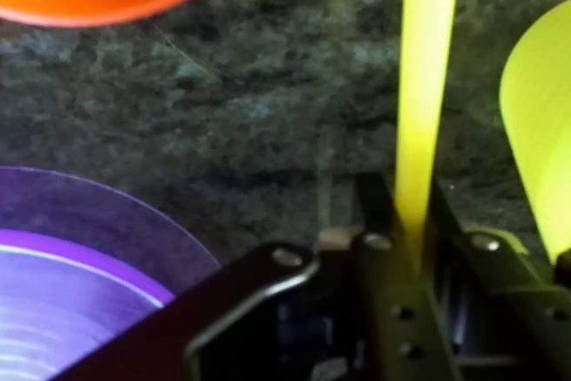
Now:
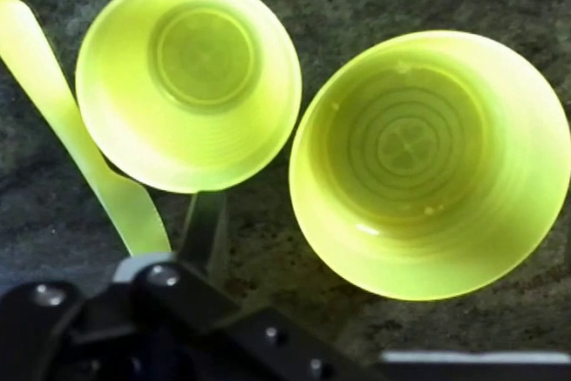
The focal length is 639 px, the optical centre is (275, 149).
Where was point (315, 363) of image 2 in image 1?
on the gripper
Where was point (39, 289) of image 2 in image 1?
on the gripper
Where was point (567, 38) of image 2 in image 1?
out of view
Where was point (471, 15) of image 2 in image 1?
out of view
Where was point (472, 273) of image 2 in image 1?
out of view
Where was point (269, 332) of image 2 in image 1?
on the gripper
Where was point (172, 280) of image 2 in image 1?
on the gripper
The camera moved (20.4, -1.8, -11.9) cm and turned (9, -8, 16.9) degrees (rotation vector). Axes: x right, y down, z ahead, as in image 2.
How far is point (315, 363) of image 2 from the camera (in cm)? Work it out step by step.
Same point in image 1: it moves with the camera, so can't triangulate
Depth by eye ≈ 8.6 cm
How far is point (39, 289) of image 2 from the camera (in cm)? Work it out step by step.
Same point in image 1: it moves with the camera, so can't triangulate
Depth by eye ≈ 10.8 cm
